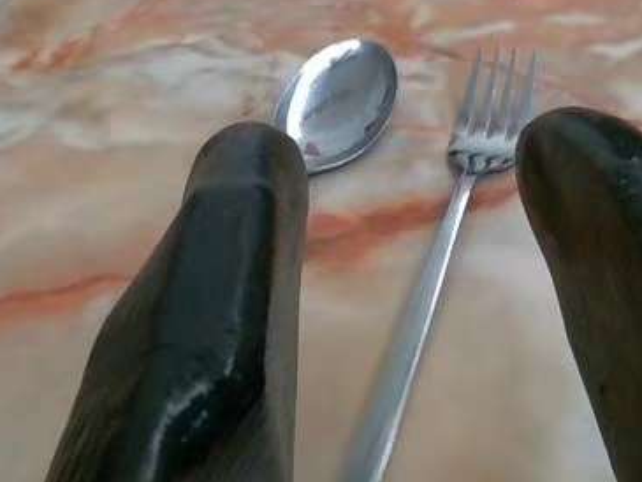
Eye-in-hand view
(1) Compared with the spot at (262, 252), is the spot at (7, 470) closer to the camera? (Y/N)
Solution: N
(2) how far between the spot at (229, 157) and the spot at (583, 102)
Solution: 18.6cm
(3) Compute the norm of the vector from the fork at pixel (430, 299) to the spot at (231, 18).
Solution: 19.9cm
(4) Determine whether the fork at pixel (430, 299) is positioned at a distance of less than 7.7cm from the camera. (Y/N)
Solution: N
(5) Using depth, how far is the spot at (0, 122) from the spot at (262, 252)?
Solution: 26.0cm
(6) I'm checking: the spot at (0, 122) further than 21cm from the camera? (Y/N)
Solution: Y
